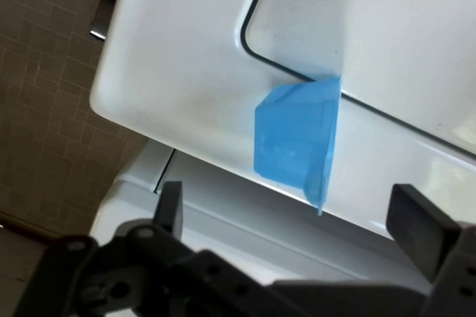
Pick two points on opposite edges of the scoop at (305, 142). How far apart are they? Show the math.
Actual size ≈ 4.6 cm
Edge pixels: (254, 136), (334, 146)
Size in the image = sqrt((334 - 254)^2 + (146 - 136)^2) = 81 px
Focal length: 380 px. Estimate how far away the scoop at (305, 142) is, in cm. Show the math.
Distance from the camera = focal length * actual size / size in the image = 380 * 4.6 / 81 = 21.6 cm
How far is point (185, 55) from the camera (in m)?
0.265
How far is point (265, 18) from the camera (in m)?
0.254
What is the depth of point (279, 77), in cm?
26.8
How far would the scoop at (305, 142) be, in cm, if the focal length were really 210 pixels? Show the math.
Distance from the camera = focal length * actual size / size in the image = 210 * 4.6 / 81 = 11.9 cm
